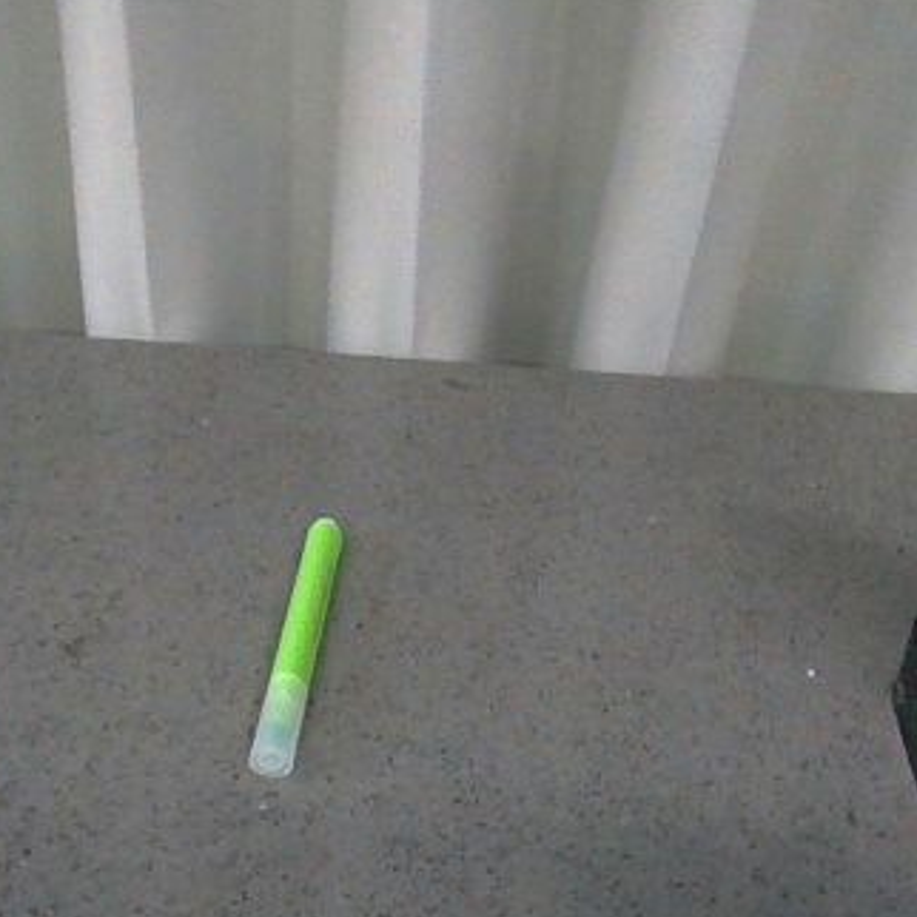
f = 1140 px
gripper-frame in-plane fingertip move to the green marker (cm; count left and down as positive): [2.4, 23.4]
forward reach from fingertips to the green marker (cm): 23.4
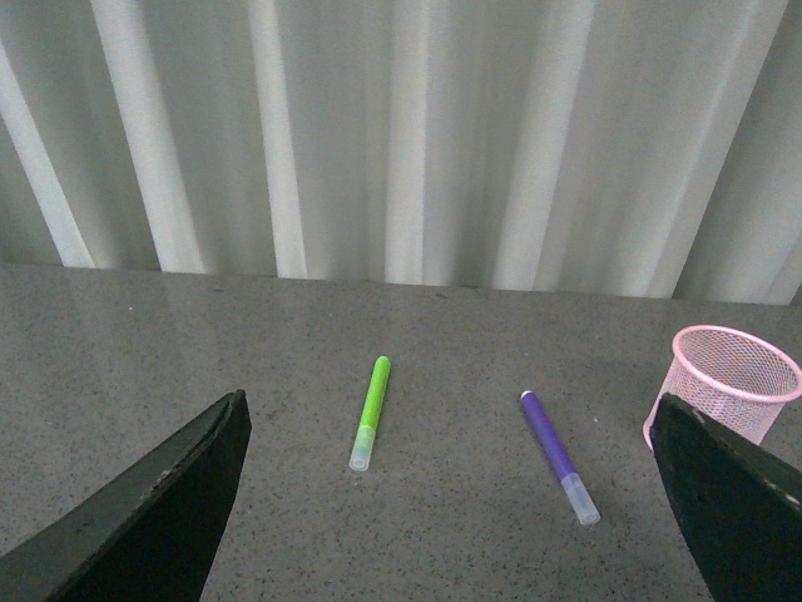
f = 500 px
gripper-frame in-plane fingertip move to the green marker (cm; count left and down as positive): [3.8, 23.2]
forward reach from fingertips to the purple pen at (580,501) (cm): 17.3
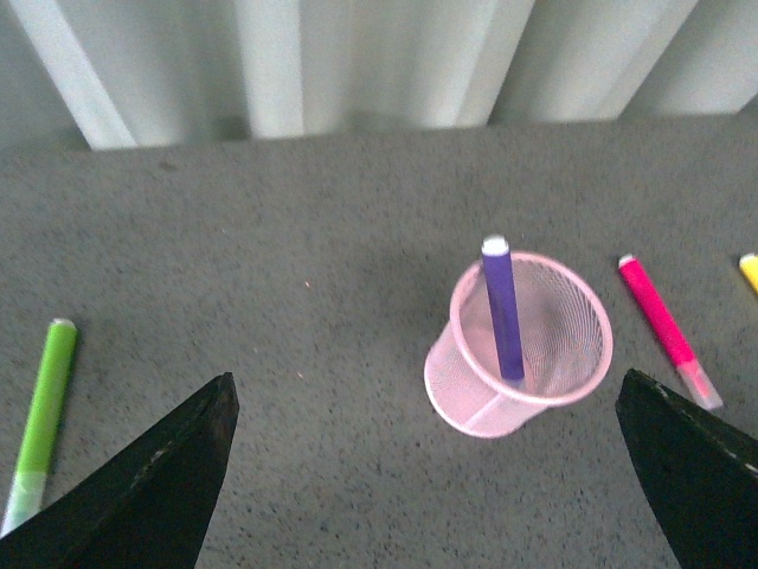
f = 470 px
gripper-frame in-plane fingertip move to the green marker (cm; count left and down as positive): [21.3, 15.1]
forward reach from fingertips to the pink pen at (641,285) (cm): 27.0
